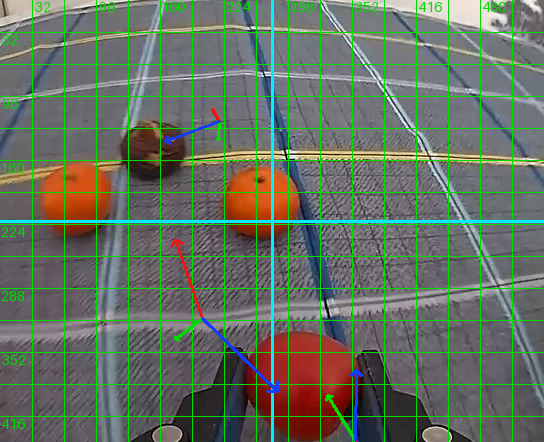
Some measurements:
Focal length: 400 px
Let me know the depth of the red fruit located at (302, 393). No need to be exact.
Looks like 10 centimetres.
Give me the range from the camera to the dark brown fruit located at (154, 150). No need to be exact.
Its depth is about 22 centimetres.
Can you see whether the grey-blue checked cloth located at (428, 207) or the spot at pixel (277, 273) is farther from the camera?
Probably the grey-blue checked cloth located at (428, 207).
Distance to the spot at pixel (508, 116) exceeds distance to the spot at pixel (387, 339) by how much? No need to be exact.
16 centimetres farther.
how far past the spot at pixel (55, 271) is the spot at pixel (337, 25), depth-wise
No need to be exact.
24 centimetres, approximately.
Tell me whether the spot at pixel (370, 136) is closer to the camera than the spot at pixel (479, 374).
Nope.
